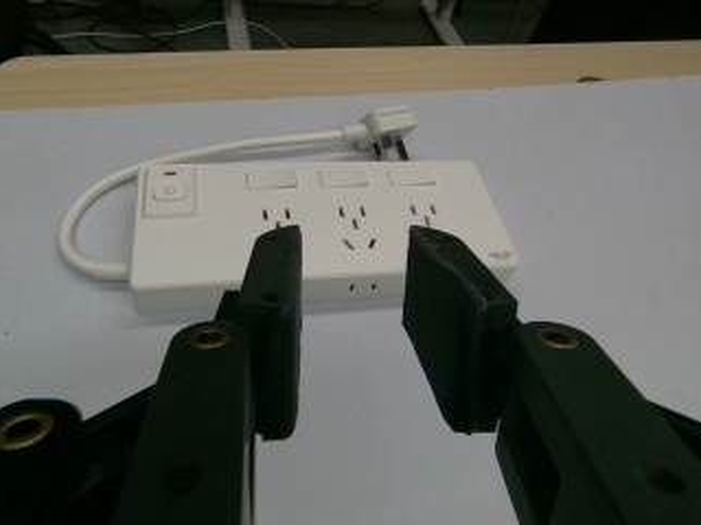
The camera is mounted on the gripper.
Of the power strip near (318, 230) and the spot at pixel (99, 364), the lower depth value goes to the spot at pixel (99, 364).
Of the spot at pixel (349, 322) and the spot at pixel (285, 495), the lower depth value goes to the spot at pixel (285, 495).
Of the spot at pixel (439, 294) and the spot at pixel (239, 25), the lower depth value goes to the spot at pixel (439, 294).
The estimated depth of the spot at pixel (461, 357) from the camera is 83 millimeters.
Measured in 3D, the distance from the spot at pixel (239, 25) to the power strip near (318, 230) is 1476 millimeters.
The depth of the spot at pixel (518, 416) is 77 millimeters.
